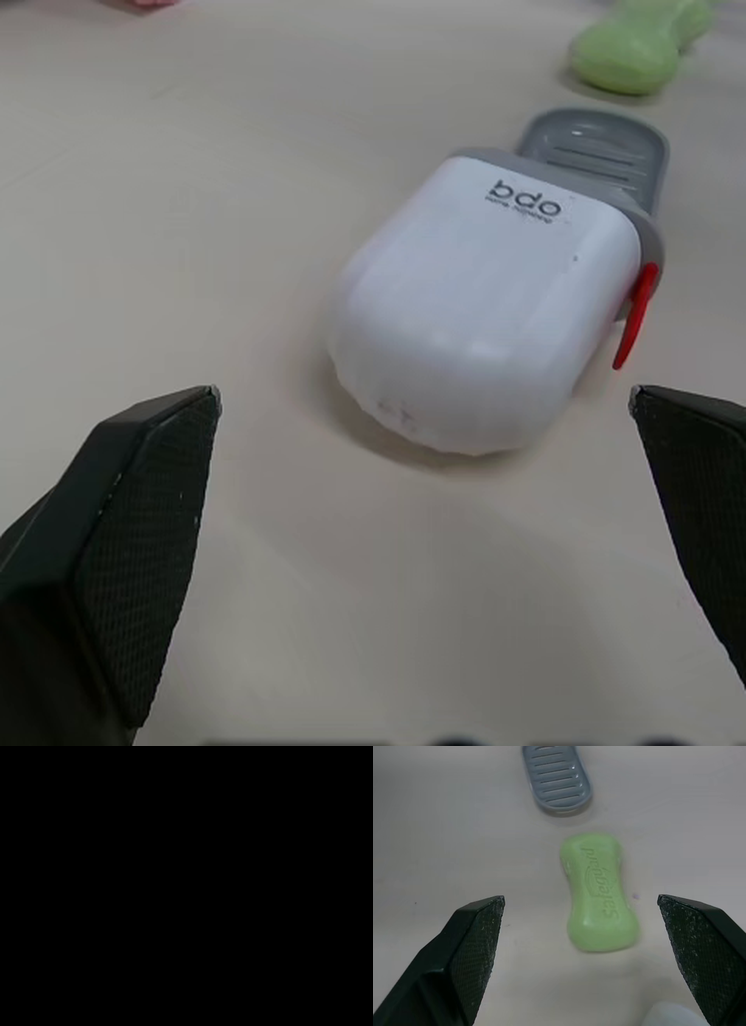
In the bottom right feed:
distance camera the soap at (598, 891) Its depth is about 16.2 cm.
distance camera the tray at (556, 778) Its depth is about 21.7 cm.
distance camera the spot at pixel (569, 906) Its depth is about 16.7 cm.
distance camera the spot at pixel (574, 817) Its depth is about 19.8 cm.
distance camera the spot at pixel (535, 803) Its depth is about 20.7 cm.
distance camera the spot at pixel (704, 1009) Its depth is about 7.1 cm.
